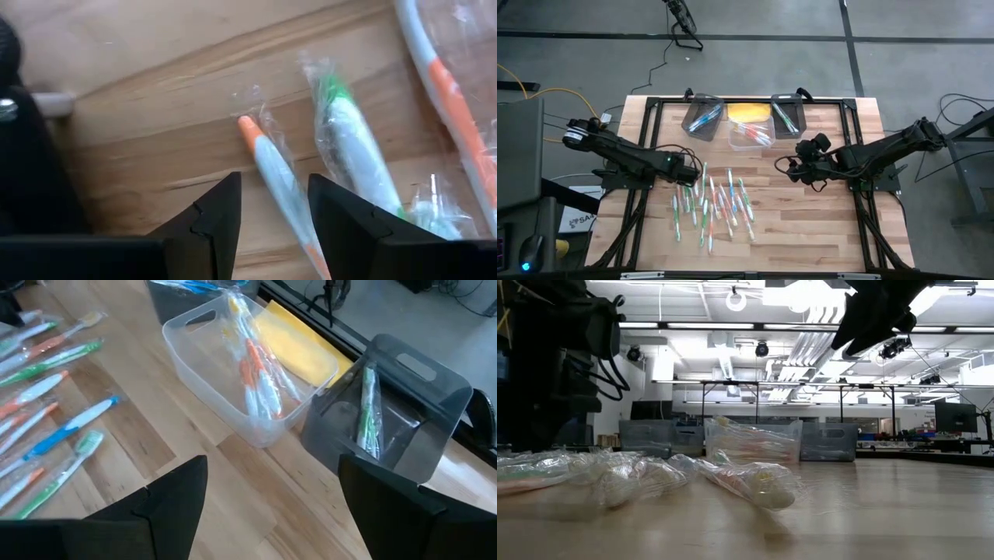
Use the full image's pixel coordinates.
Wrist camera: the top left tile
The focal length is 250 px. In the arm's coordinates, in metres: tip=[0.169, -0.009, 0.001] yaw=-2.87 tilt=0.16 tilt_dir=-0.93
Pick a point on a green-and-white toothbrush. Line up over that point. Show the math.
Green-and-white toothbrush: at (350, 148)
Spot straight below the gripper: (273, 186)
Gap right in the picture ≈ 0.030 m
Gap up in the picture ≈ 0.019 m
Picture right, in the arm's axes = (cos(yaw), sin(yaw)) = (cos(-2.87), sin(-2.87)) = (-0.963, -0.268)
Picture up, in the arm's axes = (-sin(yaw), cos(yaw)) = (0.268, -0.963)
Move = gap right × picture right + gap up × picture up = 0.030 × (-0.963, -0.268) + 0.019 × (0.268, -0.963) = (-0.024, -0.026) m
New position = tip + move = (0.169, -0.009) + (-0.024, -0.026) = (0.145, -0.035) m
Distance to move = √((-0.024)² + (-0.026)²) = 0.035 m
Lined up before the move (within 0.02 m)? 0.035 ≥ 0.02, so no
